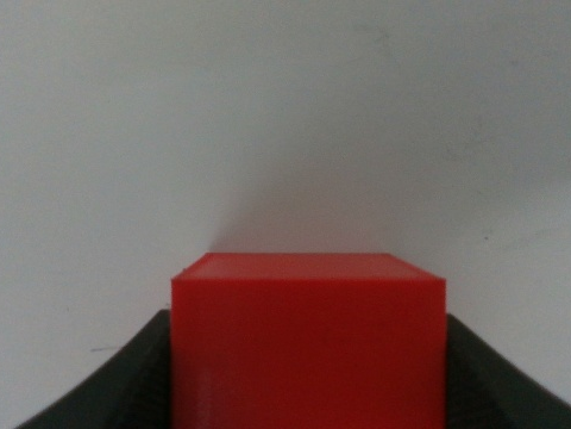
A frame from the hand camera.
**Question:** Would point [501, 136] be farther from the viewpoint than point [427, 290]?
A) Yes B) No
**Answer:** A

**Question:** i need the depth for point [277, 205]
A) 14.3 cm B) 23.0 cm
**Answer:** A

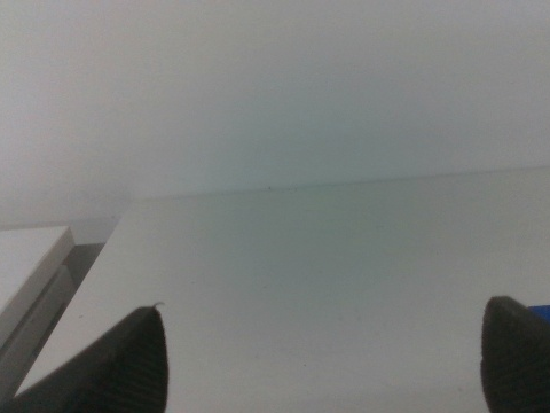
**Question:** i need the depth for point [370, 191]
A) 60.6 cm B) 28.4 cm
**Answer:** A

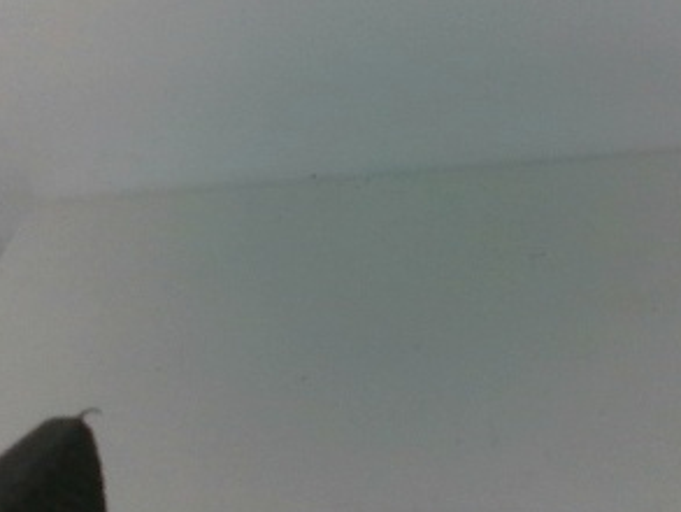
**Question:** i need the depth for point [610, 233]
A) 54.1 cm B) 99.3 cm
**Answer:** A

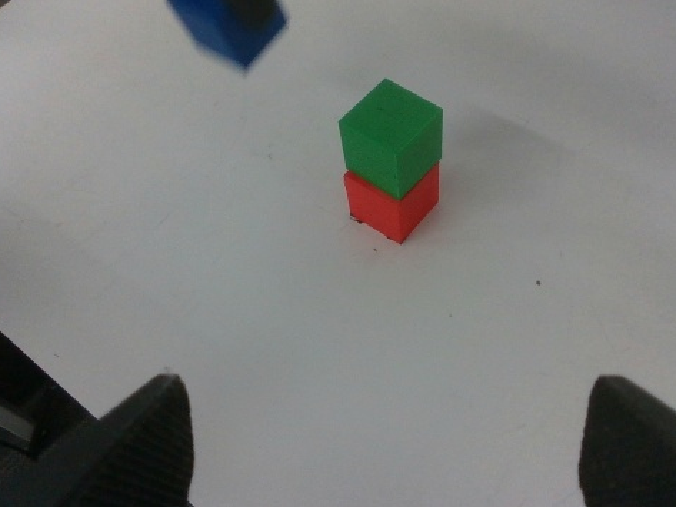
**Question:** i need the depth for point [265, 252]
A) 10.4 cm B) 48.8 cm C) 22.5 cm
**Answer:** B

